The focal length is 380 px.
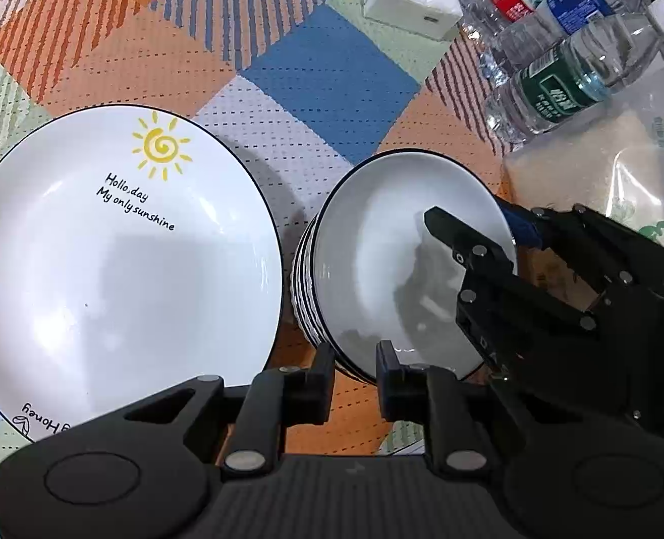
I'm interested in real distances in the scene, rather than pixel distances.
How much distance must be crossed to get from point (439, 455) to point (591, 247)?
15.5cm

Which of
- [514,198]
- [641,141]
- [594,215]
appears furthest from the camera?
[514,198]

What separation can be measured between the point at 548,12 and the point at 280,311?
34.6 cm

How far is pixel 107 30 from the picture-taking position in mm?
223

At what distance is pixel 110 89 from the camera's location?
8.77 inches

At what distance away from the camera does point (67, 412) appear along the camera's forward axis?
162 mm

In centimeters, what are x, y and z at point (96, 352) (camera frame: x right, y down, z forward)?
(-14.1, 4.9, 18.8)

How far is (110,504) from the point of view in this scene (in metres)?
0.045

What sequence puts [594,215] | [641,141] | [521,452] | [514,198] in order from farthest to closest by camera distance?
[514,198] > [641,141] > [594,215] > [521,452]

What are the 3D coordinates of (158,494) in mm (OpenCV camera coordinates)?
(-29, 37, 49)

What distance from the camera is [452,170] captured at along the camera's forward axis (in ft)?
0.595

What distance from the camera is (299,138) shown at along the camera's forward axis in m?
0.270

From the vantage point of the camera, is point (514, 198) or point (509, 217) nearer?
point (509, 217)

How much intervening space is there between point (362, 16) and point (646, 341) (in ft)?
1.160

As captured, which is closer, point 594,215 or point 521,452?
point 521,452

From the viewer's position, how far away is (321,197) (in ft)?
0.885

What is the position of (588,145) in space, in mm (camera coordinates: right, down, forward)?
(201, -98, 236)

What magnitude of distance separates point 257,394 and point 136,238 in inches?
6.15

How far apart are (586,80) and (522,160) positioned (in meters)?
0.102

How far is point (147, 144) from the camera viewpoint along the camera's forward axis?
199 mm

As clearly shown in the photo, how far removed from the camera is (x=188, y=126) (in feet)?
0.647

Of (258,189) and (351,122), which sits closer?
(258,189)
